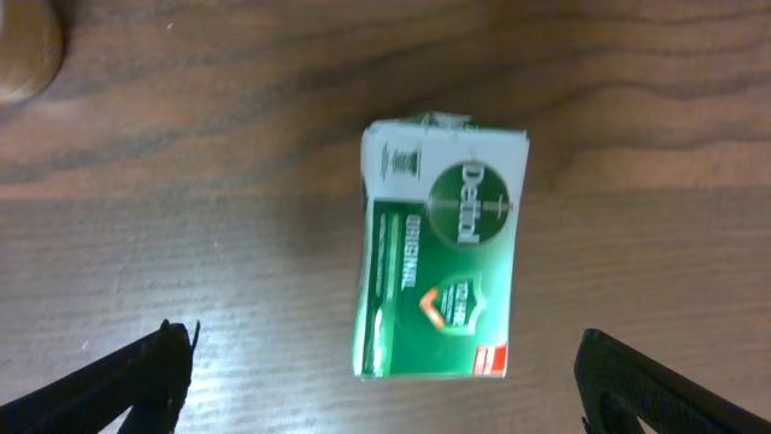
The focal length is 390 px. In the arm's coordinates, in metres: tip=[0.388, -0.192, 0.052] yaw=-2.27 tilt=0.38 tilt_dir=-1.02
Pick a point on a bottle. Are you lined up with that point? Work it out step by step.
Bottle: pixel (30, 30)
Where the gripper would land: (369, 315)
Error right in the picture ≈ -0.106 m
Error up in the picture ≈ 0.091 m
Picture right, in the arm's axes = (cos(yaw), sin(yaw)) = (cos(-2.27), sin(-2.27)) = (-0.644, -0.765)
Picture up, in the arm's axes = (-sin(yaw), cos(yaw)) = (0.765, -0.644)
Move = error right × picture right + error up × picture up = -0.106 × (-0.644, -0.765) + 0.091 × (0.765, -0.644) = (0.138, 0.022) m
New position = tip + move = (0.388, -0.192) + (0.138, 0.022) = (0.526, -0.170) m
Distance to move = √(0.138² + 0.022²) = 0.140 m
Lined up (within 0.02 m)? 0.140 ≥ 0.02, so no
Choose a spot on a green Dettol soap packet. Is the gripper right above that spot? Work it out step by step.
Green Dettol soap packet: pixel (442, 164)
Where the gripper would land: (369, 315)
Error right in the picture ≈ 0.023 m
Error up in the picture ≈ 0.049 m
Picture right, in the arm's axes = (cos(yaw), sin(yaw)) = (cos(-2.27), sin(-2.27)) = (-0.644, -0.765)
Picture up, in the arm's axes = (-sin(yaw), cos(yaw)) = (0.765, -0.644)
Move = error right × picture right + error up × picture up = 0.023 × (-0.644, -0.765) + 0.049 × (0.765, -0.644) = (0.023, -0.049) m
New position = tip + move = (0.388, -0.192) + (0.023, -0.049) = (0.411, -0.241) m
Distance to move = √(0.023² + (-0.049)²) = 0.054 m
Lined up (within 0.02 m)? 0.054 ≥ 0.02, so no
